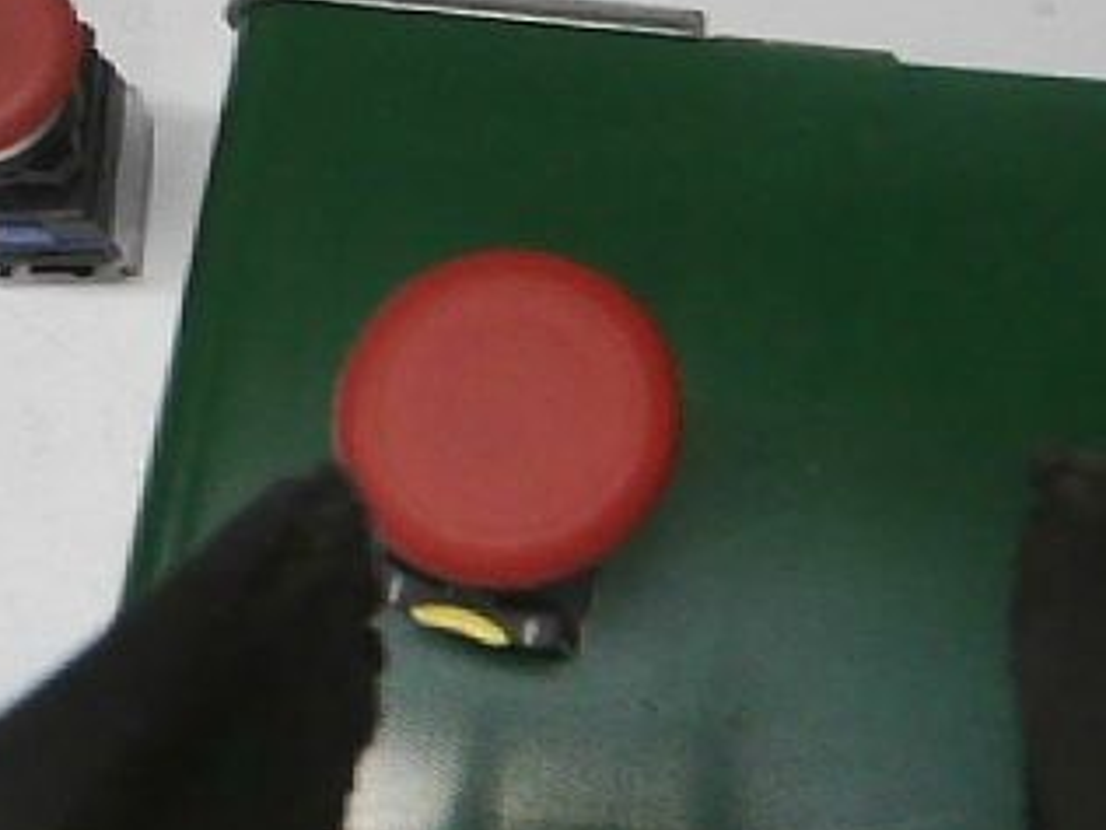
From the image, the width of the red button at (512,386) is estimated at 4.1 centimetres.
